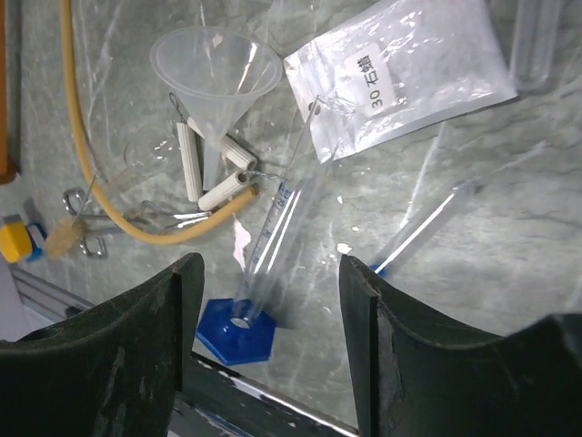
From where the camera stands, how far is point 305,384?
285 millimetres

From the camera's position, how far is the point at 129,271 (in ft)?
1.284

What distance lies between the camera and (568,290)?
164 mm

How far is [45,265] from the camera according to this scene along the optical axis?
0.531 metres

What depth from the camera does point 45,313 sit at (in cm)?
59.4

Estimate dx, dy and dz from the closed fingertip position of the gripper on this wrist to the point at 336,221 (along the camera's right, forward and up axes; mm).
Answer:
(33, 73, 16)

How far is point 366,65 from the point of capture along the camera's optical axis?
18.2 cm

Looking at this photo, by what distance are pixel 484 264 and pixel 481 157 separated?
49 mm

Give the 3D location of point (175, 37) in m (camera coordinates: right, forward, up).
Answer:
(-0.074, 0.248, 0.115)

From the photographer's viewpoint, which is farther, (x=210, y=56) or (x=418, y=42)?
(x=210, y=56)

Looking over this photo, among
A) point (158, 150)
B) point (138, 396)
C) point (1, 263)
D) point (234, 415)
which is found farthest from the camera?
point (1, 263)

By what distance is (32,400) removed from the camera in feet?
0.173

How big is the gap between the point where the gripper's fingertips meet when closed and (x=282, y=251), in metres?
0.105

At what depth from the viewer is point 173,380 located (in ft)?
0.369

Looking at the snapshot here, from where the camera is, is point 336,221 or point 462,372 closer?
point 462,372

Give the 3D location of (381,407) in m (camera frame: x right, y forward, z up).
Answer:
(0.019, 0.085, -0.041)

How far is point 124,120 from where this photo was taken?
313 mm

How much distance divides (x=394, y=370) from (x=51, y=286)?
593 mm

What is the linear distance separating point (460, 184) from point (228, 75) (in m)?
0.144

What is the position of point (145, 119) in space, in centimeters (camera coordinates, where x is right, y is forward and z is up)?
(-10.9, 29.5, 7.4)

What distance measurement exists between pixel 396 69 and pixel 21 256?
1.593ft

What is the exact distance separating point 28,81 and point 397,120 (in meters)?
0.382

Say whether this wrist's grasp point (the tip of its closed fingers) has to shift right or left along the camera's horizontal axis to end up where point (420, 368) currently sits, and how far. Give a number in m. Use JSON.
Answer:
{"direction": "right", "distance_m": 0.027}

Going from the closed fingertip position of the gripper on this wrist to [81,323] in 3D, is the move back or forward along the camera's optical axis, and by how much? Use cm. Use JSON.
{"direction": "back", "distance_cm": 6.4}

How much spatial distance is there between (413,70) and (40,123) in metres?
0.389

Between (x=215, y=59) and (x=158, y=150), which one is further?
(x=158, y=150)

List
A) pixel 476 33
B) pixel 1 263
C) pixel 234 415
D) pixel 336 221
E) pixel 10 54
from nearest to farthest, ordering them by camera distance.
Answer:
pixel 476 33
pixel 336 221
pixel 234 415
pixel 10 54
pixel 1 263
